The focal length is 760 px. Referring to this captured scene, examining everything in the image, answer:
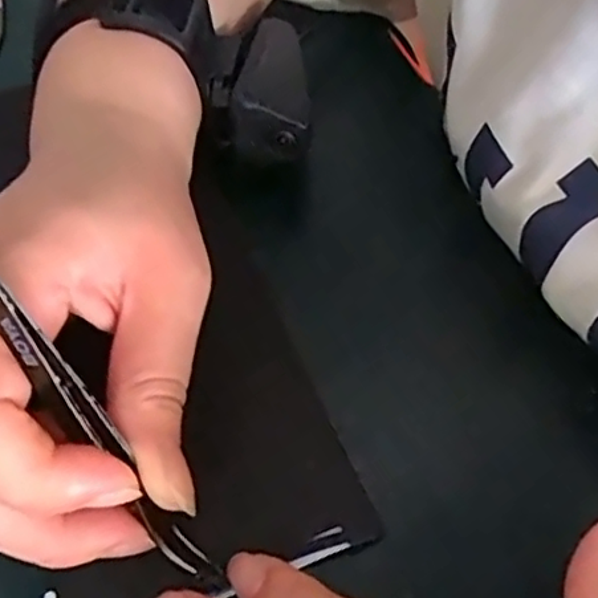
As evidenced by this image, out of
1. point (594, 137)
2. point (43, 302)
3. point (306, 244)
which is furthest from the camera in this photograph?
point (306, 244)

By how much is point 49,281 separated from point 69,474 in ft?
0.149

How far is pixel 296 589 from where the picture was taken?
18.2 cm

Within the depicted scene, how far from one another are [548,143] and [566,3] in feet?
0.134

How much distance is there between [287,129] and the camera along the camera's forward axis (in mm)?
272

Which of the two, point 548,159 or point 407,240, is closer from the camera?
point 548,159

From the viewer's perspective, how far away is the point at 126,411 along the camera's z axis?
0.186 m

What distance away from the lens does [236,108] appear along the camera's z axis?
0.271 m

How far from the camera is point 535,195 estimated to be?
232 millimetres

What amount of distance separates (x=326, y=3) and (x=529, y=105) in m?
0.166

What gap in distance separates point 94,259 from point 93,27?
4.37 inches

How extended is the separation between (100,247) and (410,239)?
163mm

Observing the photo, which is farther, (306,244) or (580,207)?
(306,244)

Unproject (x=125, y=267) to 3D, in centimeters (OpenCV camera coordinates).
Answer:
(-4.5, -0.8, 19.5)

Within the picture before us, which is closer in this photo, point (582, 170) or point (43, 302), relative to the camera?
point (43, 302)

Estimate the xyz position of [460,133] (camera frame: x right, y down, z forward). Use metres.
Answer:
(0.056, -0.057, 0.262)

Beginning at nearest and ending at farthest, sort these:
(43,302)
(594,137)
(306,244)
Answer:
1. (43,302)
2. (594,137)
3. (306,244)

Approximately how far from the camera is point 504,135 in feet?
0.786

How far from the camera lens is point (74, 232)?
0.184 metres

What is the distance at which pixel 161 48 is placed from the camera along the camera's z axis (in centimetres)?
25.6

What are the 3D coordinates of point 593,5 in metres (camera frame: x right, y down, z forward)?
(0.082, -0.082, 0.212)

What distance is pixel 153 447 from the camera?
0.183m
